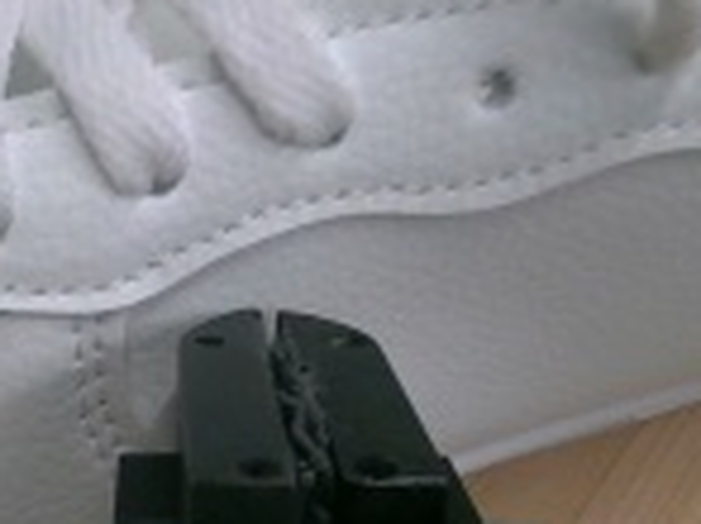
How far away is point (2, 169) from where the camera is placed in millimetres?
92

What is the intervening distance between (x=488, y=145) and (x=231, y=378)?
0.04 meters

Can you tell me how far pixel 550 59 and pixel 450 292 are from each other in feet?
0.10

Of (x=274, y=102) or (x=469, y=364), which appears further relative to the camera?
(x=469, y=364)

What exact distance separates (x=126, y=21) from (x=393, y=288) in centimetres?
4.3

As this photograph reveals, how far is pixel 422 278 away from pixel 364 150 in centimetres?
1.9

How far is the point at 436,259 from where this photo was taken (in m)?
0.12

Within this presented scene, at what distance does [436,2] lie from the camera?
0.377 ft

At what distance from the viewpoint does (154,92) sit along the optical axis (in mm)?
105

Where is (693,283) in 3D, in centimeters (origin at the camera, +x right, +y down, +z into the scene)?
(4.3, 0.3, 14.4)

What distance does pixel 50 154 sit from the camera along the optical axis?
92 mm

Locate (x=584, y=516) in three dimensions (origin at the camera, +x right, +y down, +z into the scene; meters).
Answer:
(0.041, 0.046, 0.191)

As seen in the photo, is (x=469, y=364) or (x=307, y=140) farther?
(x=469, y=364)

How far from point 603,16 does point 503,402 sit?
0.05m

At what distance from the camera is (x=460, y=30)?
11.6cm

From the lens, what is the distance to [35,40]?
0.10 meters

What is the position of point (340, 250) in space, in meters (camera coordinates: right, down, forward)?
(-0.001, -0.001, 0.116)

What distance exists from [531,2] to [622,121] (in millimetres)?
18

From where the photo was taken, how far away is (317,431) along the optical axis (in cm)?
8.6

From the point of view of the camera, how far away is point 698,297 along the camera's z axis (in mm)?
146
